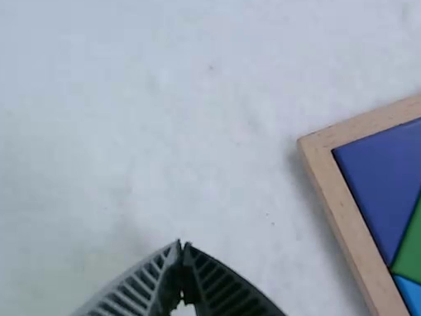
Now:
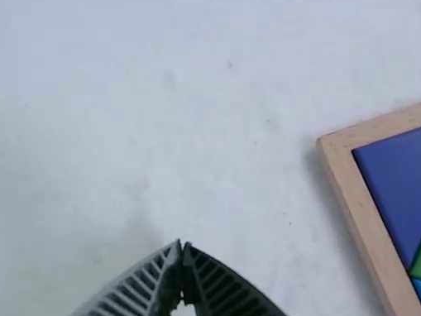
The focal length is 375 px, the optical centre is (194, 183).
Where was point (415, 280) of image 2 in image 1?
[396, 277]
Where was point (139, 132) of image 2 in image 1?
[123, 137]
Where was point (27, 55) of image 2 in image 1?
[12, 63]
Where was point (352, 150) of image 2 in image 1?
[332, 150]
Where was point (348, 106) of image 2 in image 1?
[328, 106]
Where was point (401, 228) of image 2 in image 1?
[381, 226]
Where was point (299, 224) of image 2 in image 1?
[283, 224]
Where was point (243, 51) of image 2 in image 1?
[224, 55]
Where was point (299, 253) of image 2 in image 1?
[282, 253]
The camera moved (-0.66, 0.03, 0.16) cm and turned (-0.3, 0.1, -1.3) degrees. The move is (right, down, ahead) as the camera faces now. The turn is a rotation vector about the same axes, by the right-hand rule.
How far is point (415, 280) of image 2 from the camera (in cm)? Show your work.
In image 1: (396, 277)
Lens distortion: small
Corrected for the turn = (396, 277) rotated by (0.3, -0.1, 1.3) degrees = (393, 279)
Parallax in x = 393 - 415 = -22 px
Pixels from centre = 393 - 194 = 199 px
Depth = (focal length · move right - pixels from centre · move ahead) / parallax = (375 · (-0.66) - 199 · 0.16) / (-22) = (-247.5 - 31.84) / (-22) = -279.34 / (-22) = 12.7 cm
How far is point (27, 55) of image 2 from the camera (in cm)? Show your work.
In image 1: (12, 63)
Lens distortion: small
Corrected for the turn = (12, 63) rotated by (0.3, -0.1, 1.3) degrees = (14, 57)
Parallax in x = 14 - 27 = -13 px
Pixels from centre = 14 - 194 = -180 px
Depth = (focal length · move right - pixels from centre · move ahead) / parallax = (375 · (-0.66) - (-180) · 0.16) / (-13) = (-247.5 - (-28.8)) / (-13) = -218.7 / (-13) = 16.8 cm
